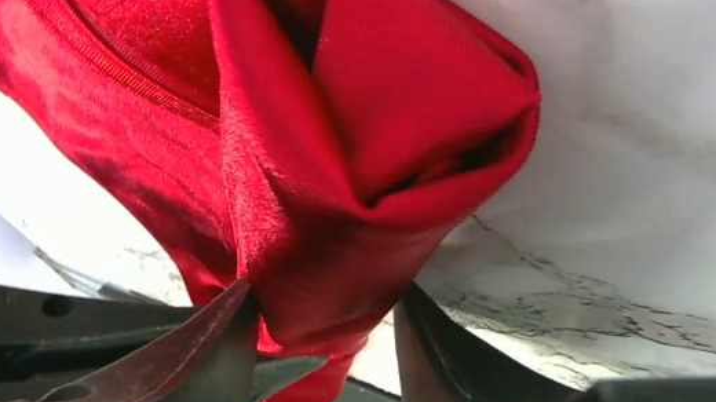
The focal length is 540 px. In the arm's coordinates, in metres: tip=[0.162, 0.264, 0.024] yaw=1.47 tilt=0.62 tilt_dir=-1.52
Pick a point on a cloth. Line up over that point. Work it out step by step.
Cloth: pixel (299, 114)
Spot straight below the gripper: (325, 291)
Gap right in the image ≈ 0.006 m (measured in the arm's xy plane; from this camera angle, the point appears left of the landing spot)
Gap up in the image ≈ 0.077 m
Image right, in the arm's axes = (cos(yaw), sin(yaw)) = (cos(1.47), sin(1.47)) = (0.101, 0.995)
Image up, in the arm's axes = (-sin(yaw), cos(yaw)) = (-0.995, 0.101)
Move = gap right × image right + gap up × image up = 0.006 × (0.101, 0.995) + 0.077 × (-0.995, 0.101) = (-0.076, 0.014) m
New position = tip + move = (0.162, 0.264) + (-0.076, 0.014) = (0.086, 0.278) m
Distance to move = √((-0.076)² + 0.014²) = 0.077 m
Lined up before the move (within 0.02 m)? 0.077 ≥ 0.02, so no
